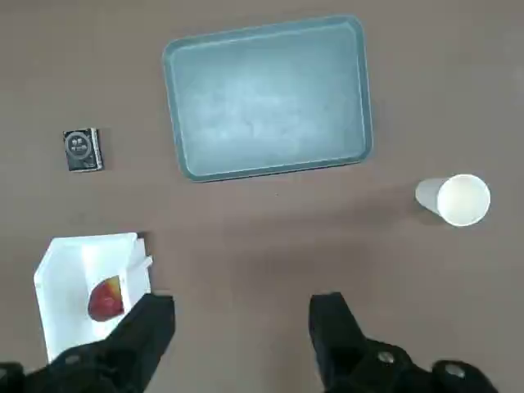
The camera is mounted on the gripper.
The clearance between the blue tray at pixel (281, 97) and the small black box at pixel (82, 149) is 13 centimeters.
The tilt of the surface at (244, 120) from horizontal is 0°.
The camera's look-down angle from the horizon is 83°.
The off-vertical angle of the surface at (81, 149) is 85°.
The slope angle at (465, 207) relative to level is 4°.
